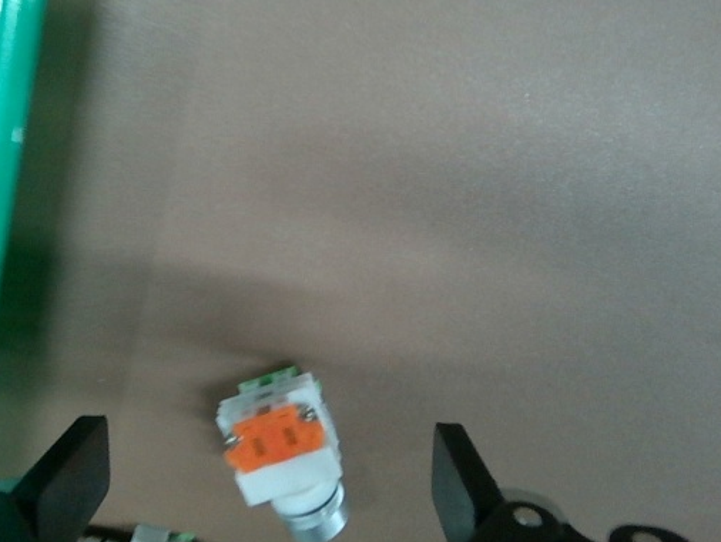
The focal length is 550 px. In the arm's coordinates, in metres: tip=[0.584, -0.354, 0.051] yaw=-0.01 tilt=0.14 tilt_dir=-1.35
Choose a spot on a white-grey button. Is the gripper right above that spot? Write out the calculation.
White-grey button: pixel (279, 447)
Where the gripper would land: (274, 400)
Error right in the image ≈ 0.001 m
Error up in the image ≈ -0.014 m
Image right, in the arm's axes = (cos(yaw), sin(yaw)) = (cos(-0.01), sin(-0.01)) = (1.000, -0.010)
Image up, in the arm's axes = (-sin(yaw), cos(yaw)) = (0.010, 1.000)
Move = error right × image right + error up × image up = 0.001 × (1.000, -0.010) + (-0.014) × (0.010, 1.000) = (0.001, -0.014) m
New position = tip + move = (0.584, -0.354) + (0.001, -0.014) = (0.585, -0.368) m
Distance to move = √(0.001² + (-0.014)²) = 0.014 m
Lined up (within 0.02 m)? 0.014 < 0.02, so yes
